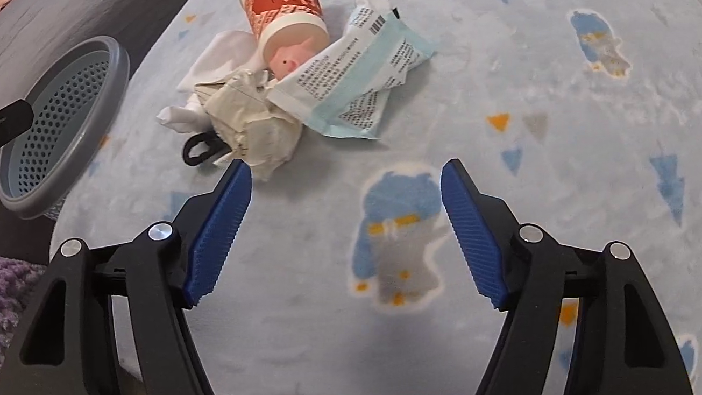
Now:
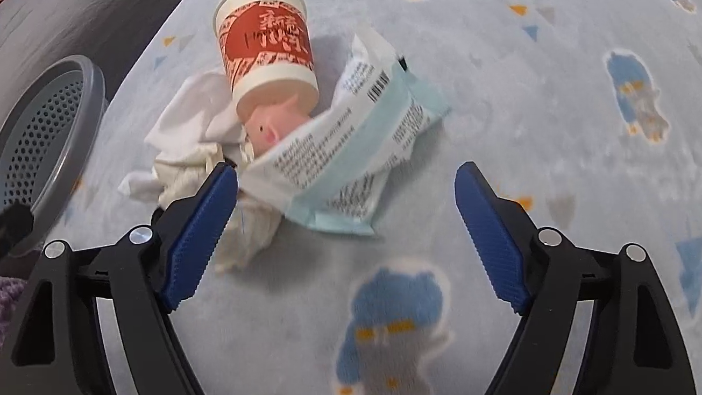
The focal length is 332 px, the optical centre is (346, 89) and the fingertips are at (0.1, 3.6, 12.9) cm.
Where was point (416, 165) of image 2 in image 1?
[410, 92]
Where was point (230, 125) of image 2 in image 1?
[255, 69]
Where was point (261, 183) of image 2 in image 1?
[286, 97]
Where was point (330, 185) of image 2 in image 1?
[342, 98]
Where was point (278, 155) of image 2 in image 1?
[301, 73]
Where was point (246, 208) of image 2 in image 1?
[273, 120]
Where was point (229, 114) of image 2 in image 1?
[254, 59]
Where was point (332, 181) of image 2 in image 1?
[344, 93]
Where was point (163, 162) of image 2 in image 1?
[202, 84]
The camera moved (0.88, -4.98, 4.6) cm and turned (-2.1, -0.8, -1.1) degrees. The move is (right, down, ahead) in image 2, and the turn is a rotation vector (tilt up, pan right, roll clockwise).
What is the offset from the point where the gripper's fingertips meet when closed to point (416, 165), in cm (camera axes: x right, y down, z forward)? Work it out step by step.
Same point in image 1: (410, 92)
Lens distortion: small
With the camera's turn undone = (410, 92) rotated by (2.1, 0.8, 1.1) degrees = (415, 81)
Disparity in y = 81 - 165 = -84 px
Pixels from centre = 81 - 89 = -8 px
Depth = (focal length * move down - pixels from centre * move ahead) / disparity = (332 * (-4.98) - (-8) * 4.6) / (-84) = (-1653.36 - (-36.8)) / (-84) = -1616.56 / (-84) = 19.2 cm
Right of the camera: about 4.2 cm
Down from the camera: about 4.6 cm
Offset = (right, down, depth) - fingertips = (4.2, 4.6, 19.2) - (0.1, 3.6, 12.9) = (4.1, 1.0, 6.3) cm
Is that point where the fingertips would close? no
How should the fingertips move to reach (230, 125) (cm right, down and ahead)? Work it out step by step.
Same point in image 1: (255, 69)
Lens distortion: small
With the camera's turn undone = (255, 69) rotated by (2.1, 0.8, 1.1) degrees = (260, 55)
Disparity in y = 55 - 125 = -70 px
Pixels from centre = 55 - 89 = -34 px
Depth = (focal length * move down - pixels from centre * move ahead) / disparity = (332 * (-4.98) - (-34) * 4.6) / (-70) = (-1653.36 - (-156.4)) / (-70) = -1496.96 / (-70) = 21.4 cm
Right of the camera: about -7.8 cm
Down from the camera: about 2.4 cm
Offset = (right, down, depth) - fingertips = (-7.8, 2.4, 21.4) - (0.1, 3.6, 12.9) = (-7.9, -1.2, 8.5) cm
Is that point where the fingertips would close? no
